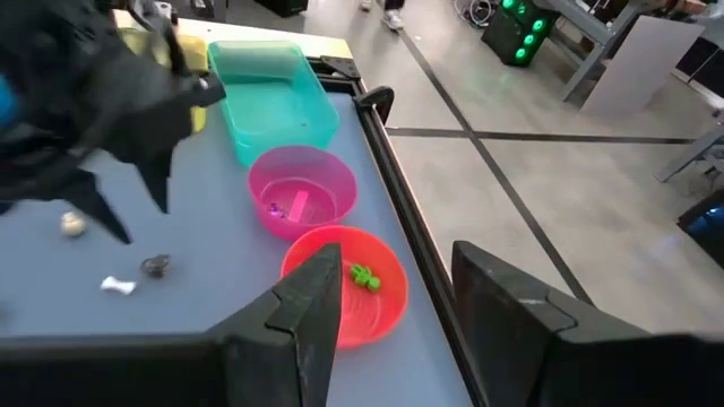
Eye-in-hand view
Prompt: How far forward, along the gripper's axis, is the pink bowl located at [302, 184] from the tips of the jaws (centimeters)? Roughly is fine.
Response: Around 33 cm

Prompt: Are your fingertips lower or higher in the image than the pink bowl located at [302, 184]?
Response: Lower

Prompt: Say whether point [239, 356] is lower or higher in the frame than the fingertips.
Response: Lower

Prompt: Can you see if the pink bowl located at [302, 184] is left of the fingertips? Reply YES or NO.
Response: YES

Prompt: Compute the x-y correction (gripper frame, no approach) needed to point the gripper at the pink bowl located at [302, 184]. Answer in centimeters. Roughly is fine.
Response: Left by 8 cm; down by 8 cm

